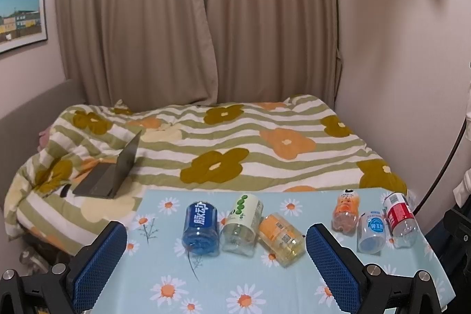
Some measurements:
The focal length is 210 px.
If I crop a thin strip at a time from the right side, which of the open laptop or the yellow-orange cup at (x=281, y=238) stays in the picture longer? The open laptop.
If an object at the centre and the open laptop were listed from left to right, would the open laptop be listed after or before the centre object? Before.
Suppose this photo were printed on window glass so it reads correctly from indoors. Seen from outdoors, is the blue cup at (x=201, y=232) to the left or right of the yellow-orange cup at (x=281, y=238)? Right.
